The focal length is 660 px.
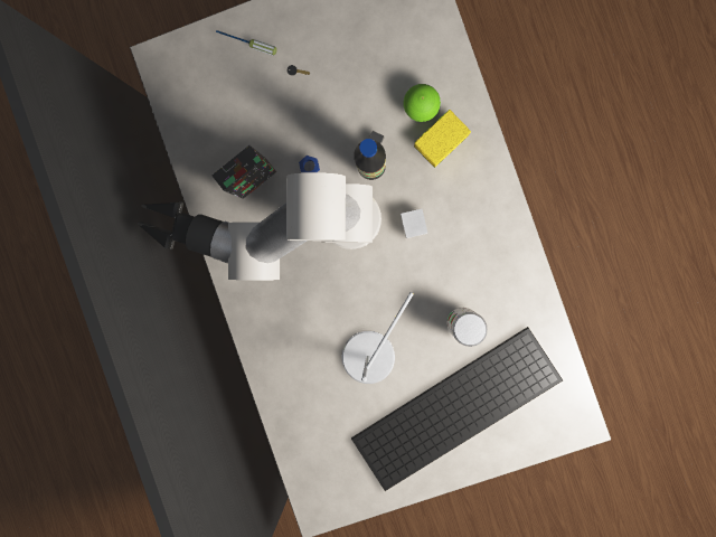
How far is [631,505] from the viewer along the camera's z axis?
6.818ft

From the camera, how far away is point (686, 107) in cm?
204.9

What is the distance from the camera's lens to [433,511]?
2.11 meters

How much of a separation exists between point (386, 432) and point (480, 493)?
0.89m

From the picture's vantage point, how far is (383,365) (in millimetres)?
1364

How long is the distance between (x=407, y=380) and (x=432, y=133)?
20.13 inches

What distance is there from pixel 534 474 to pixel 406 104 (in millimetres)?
1333

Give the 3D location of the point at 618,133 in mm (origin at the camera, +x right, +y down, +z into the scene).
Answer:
(809, -420, 2060)

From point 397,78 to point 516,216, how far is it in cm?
37.6

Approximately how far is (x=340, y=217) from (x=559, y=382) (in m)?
0.62

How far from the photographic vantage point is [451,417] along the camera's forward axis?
1356 millimetres

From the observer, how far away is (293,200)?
1.03 meters

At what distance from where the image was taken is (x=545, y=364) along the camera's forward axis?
1.35 meters

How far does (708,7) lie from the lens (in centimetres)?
204.1

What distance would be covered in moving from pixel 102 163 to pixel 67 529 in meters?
1.47

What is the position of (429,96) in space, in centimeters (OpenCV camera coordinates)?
(14.0, -33.9, 129.7)

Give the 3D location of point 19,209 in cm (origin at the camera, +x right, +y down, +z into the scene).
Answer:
(-112.2, -19.5, 215.1)

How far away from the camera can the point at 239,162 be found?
3.982ft
